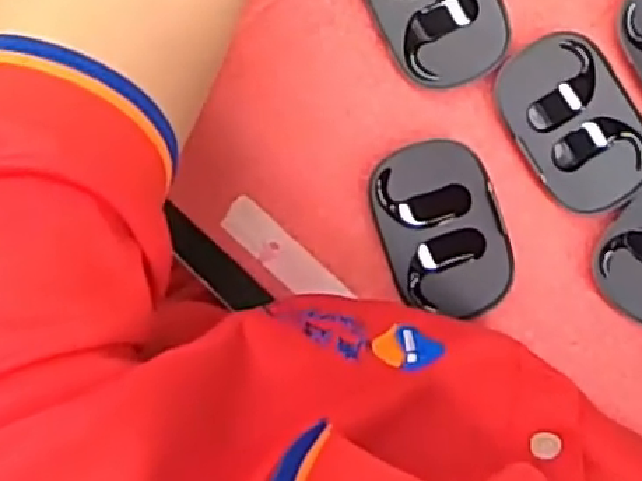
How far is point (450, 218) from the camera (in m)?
0.42
